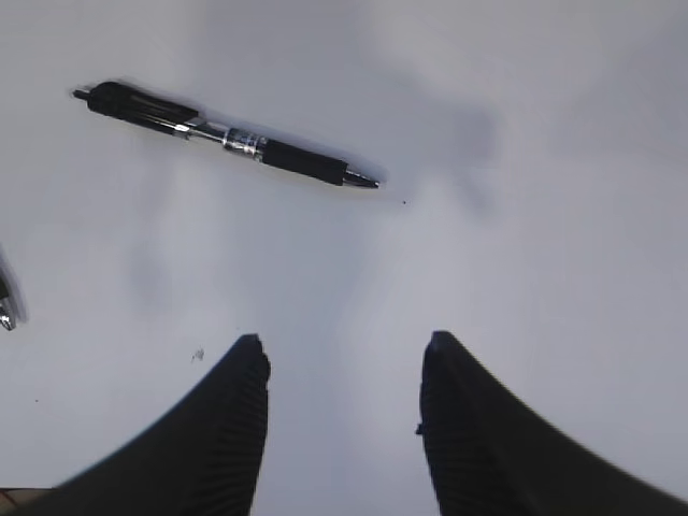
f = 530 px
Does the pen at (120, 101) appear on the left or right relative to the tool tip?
left
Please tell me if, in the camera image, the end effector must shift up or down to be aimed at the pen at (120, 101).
up
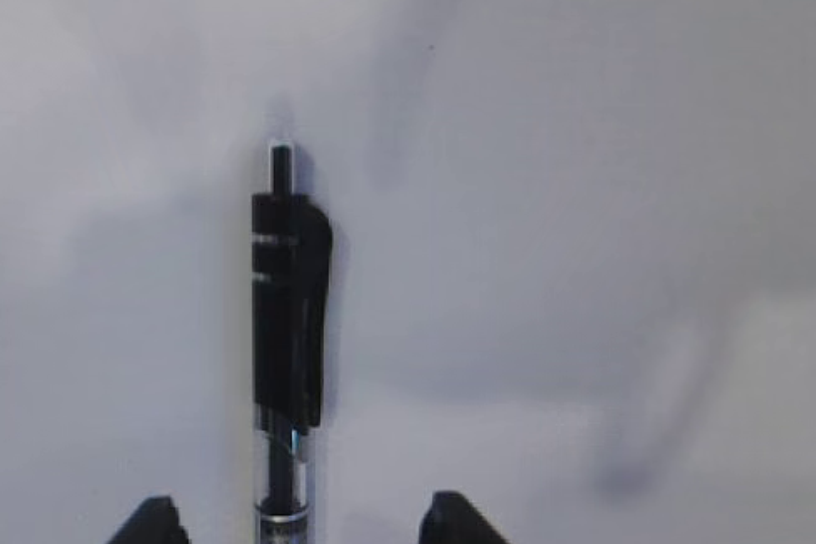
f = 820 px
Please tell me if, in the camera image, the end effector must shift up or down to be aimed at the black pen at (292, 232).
up
